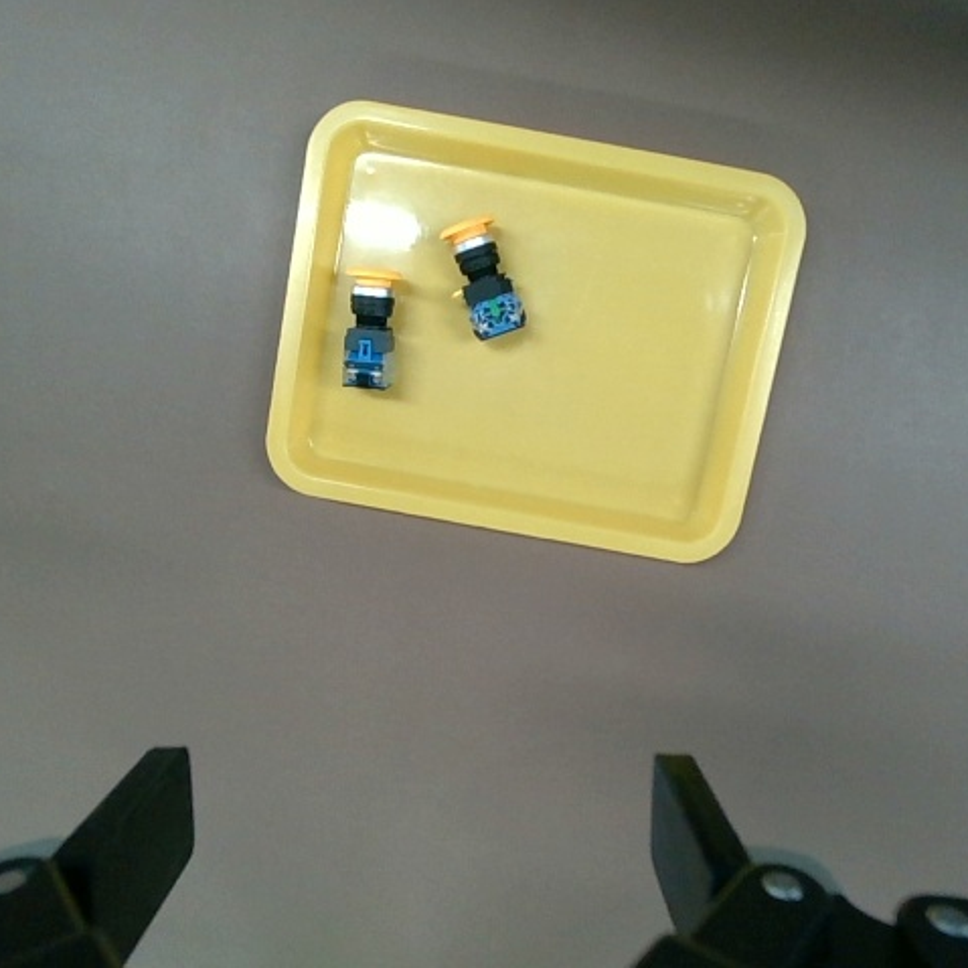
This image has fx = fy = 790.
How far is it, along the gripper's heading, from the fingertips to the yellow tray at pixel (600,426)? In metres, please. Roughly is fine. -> 0.41 m.
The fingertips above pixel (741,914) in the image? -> Yes.
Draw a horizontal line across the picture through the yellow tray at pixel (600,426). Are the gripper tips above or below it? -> Below.
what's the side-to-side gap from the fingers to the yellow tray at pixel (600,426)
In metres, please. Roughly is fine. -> Right by 0.10 m.
